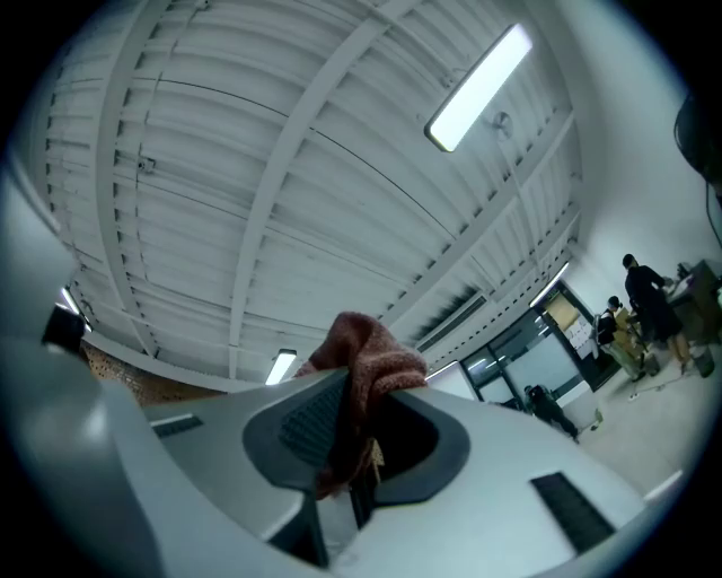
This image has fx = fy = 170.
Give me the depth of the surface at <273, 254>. 129.1 centimetres
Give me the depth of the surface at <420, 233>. 145.9 centimetres
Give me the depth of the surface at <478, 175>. 114.4 centimetres
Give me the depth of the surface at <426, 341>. 253.6 centimetres
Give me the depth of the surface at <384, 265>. 162.9 centimetres
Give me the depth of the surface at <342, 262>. 149.9 centimetres
